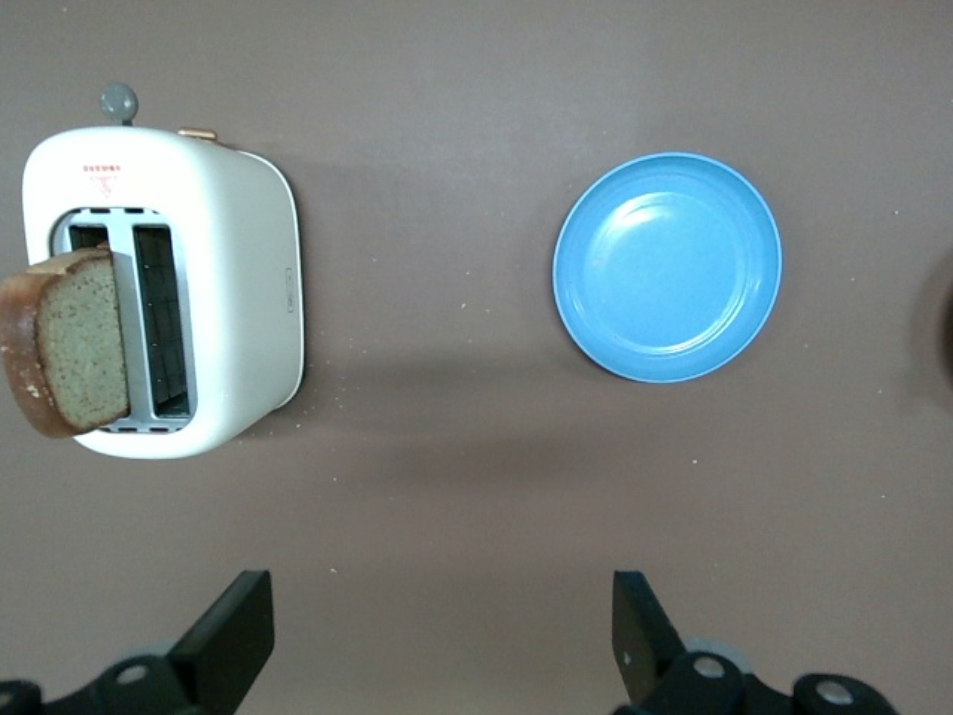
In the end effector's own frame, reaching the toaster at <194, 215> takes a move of 17 centimeters to the left, 14 centimeters up and 21 centimeters forward.
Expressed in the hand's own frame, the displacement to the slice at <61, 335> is 23 centimeters to the left, 6 centimeters up and 17 centimeters forward.
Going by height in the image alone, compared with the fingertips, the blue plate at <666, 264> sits higher.
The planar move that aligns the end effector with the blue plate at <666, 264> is 18 centimeters to the right and 12 centimeters up.
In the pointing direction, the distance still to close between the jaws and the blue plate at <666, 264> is 36 centimeters.
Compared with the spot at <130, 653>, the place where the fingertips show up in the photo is higher.
